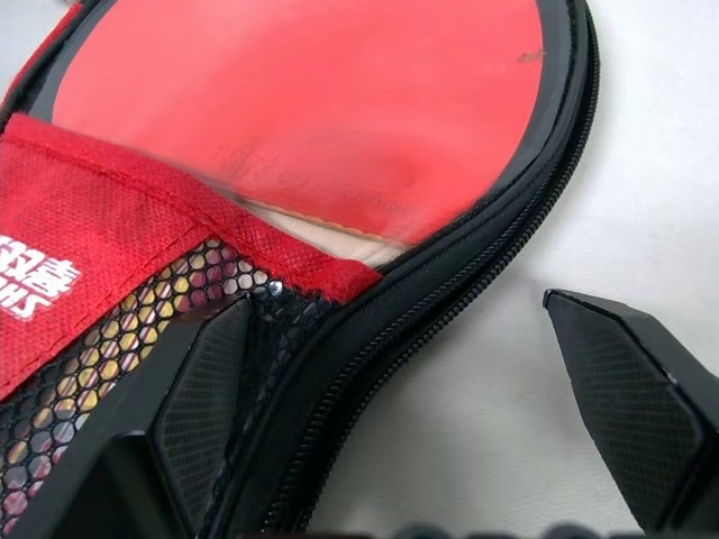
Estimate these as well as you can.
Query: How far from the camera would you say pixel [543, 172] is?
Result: Estimated at 4.1 inches.
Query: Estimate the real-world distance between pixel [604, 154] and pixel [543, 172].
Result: Somewhere around 1.3 inches.
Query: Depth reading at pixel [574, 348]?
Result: 3.5 inches, roughly.
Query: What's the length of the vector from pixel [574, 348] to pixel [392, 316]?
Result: I get 1.5 inches.
